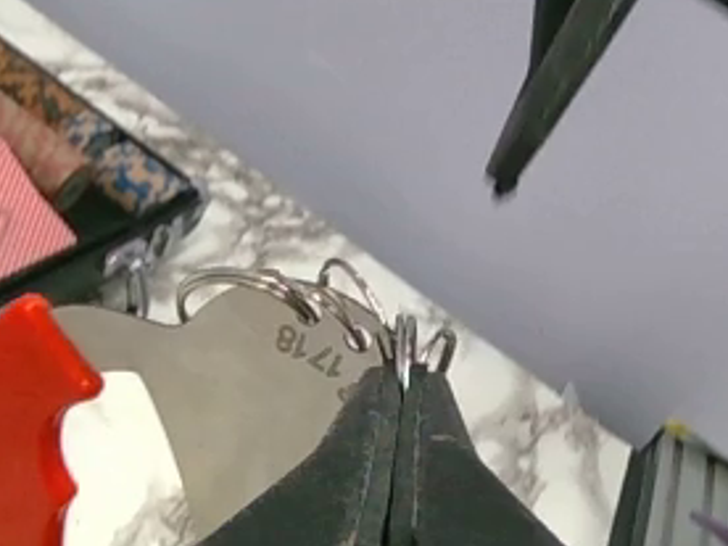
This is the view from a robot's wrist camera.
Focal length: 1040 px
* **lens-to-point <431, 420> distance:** 123 millimeters
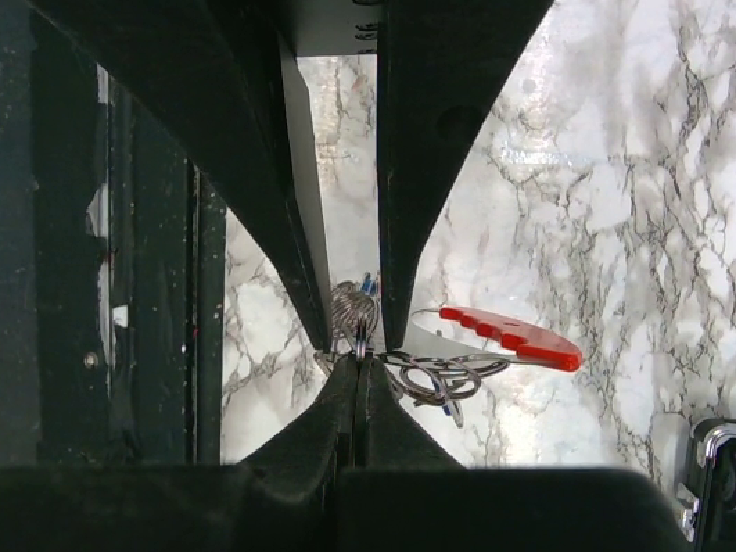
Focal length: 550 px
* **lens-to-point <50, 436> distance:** 428 millimeters
